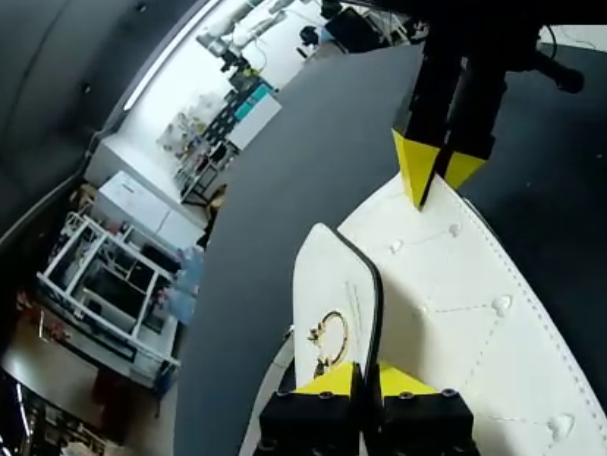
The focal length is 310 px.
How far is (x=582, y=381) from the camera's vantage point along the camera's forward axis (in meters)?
0.062

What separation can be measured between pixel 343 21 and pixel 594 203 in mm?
4708

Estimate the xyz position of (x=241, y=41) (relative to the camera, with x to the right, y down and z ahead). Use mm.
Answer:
(-562, -1475, 2131)

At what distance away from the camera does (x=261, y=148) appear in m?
1.100

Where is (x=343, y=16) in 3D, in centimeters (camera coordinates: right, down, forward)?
(40.9, -305.4, 370.7)

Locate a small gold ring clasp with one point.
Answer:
(332,335)

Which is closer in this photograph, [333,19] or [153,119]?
[333,19]

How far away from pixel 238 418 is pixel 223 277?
0.309 meters

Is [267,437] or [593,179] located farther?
[593,179]

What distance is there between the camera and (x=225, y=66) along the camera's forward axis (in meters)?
1.544

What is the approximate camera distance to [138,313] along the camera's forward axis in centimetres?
337.3

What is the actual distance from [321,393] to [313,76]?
1.567 m

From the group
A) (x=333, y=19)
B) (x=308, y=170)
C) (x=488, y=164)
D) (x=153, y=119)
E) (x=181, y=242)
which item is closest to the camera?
(x=488, y=164)

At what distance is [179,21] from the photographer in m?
4.127

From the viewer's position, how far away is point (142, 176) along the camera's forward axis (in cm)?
500.1

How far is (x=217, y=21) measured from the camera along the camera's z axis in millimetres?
1271

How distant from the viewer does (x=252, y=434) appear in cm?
22.1

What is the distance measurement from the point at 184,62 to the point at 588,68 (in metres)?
5.965
